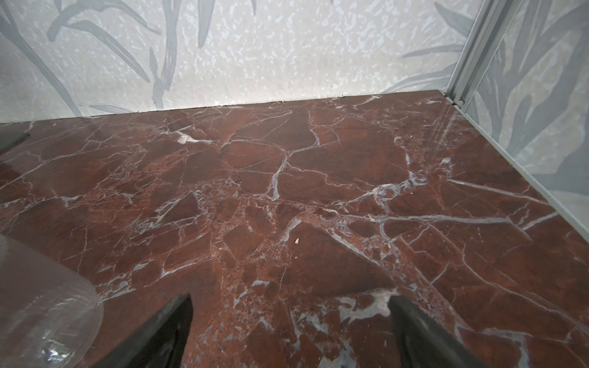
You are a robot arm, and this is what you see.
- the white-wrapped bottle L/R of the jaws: Left.
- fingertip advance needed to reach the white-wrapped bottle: 52 mm.
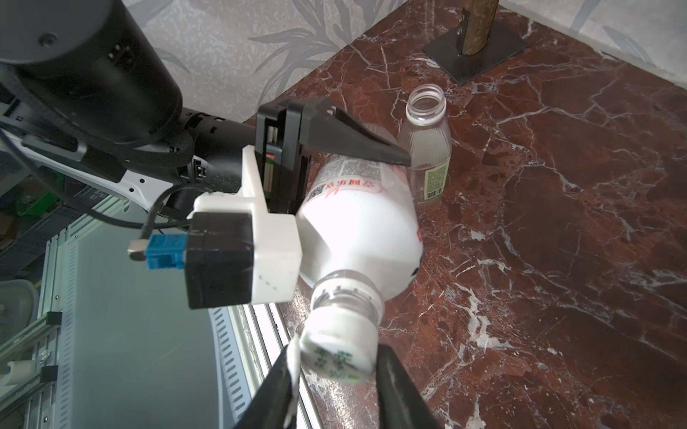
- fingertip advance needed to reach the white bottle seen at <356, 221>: 40 mm.
